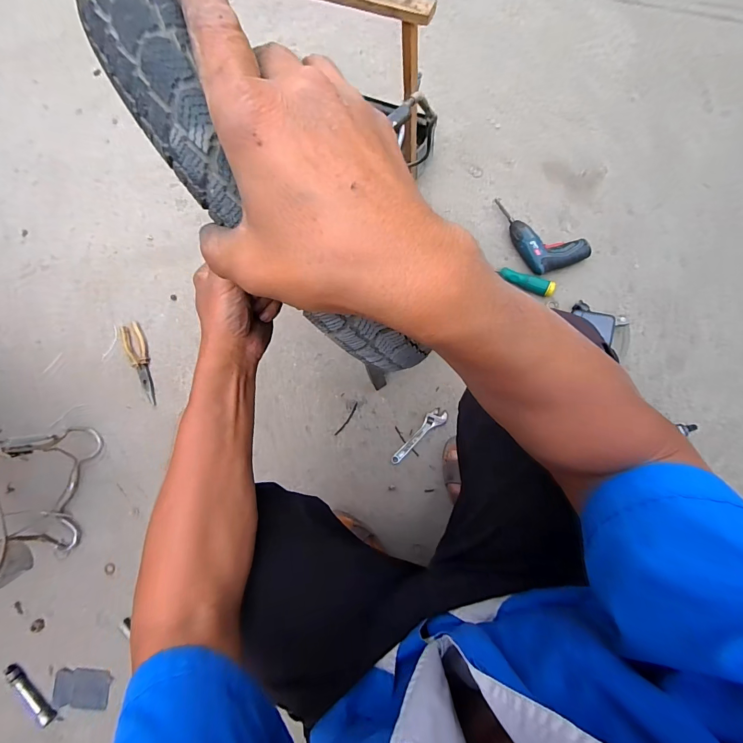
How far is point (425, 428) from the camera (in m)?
0.715
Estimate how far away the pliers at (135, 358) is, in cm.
78.1
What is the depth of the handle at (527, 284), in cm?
70.3
